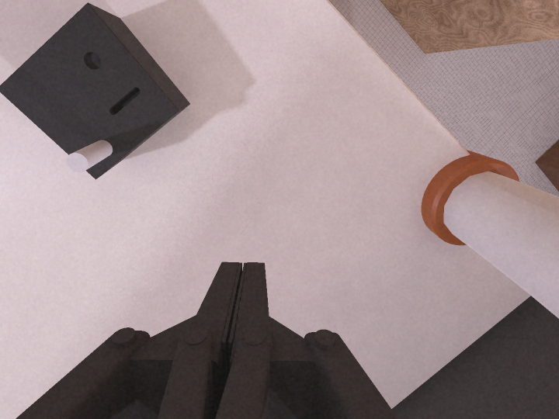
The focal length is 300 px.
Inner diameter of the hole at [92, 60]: 0.4 inches
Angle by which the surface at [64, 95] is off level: 0 degrees
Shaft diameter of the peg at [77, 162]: 0.4 inches
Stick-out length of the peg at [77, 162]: 1.4 inches
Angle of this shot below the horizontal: 65 degrees
